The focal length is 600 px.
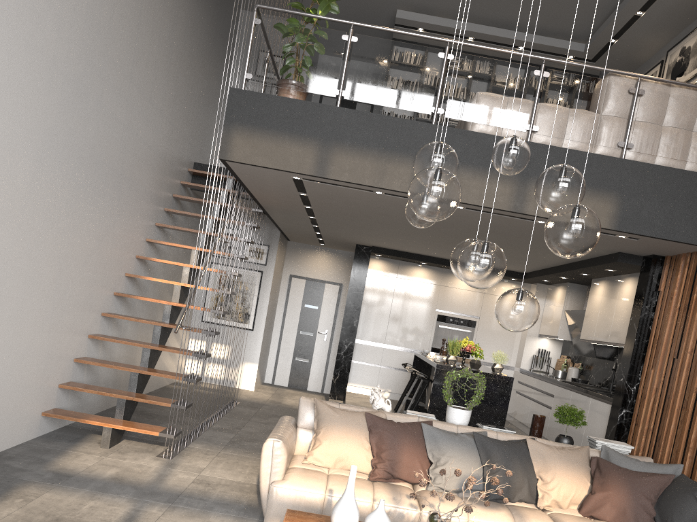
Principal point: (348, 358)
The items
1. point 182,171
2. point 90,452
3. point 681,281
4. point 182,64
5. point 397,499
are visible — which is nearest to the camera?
point 397,499

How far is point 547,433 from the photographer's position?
7.94m

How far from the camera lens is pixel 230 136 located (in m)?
5.05

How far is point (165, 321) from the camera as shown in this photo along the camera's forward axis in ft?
20.9

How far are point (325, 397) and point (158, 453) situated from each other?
5336 millimetres

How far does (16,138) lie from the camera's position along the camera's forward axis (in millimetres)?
4167

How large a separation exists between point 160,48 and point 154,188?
1.48 metres

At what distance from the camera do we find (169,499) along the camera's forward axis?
4300 mm

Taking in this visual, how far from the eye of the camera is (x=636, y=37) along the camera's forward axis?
7800 mm

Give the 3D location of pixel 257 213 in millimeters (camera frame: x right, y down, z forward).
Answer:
(-1182, -1877, 7751)

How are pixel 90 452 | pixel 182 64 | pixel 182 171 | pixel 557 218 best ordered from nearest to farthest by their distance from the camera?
1. pixel 557 218
2. pixel 90 452
3. pixel 182 64
4. pixel 182 171

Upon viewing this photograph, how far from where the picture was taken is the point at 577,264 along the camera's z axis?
23.6 feet

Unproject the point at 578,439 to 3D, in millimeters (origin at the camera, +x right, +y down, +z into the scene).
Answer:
(2681, 953, 6952)

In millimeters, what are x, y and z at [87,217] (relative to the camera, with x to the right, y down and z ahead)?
(-2383, -1280, 5438)

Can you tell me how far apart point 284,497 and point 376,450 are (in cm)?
85

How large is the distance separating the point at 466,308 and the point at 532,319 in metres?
6.82

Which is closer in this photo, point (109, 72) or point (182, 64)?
point (109, 72)

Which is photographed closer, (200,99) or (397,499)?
(397,499)

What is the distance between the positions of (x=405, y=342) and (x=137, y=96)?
5.50 metres

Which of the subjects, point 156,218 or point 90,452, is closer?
point 90,452

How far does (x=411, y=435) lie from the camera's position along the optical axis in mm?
4511

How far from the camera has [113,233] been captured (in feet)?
19.9

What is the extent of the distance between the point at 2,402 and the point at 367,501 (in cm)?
292
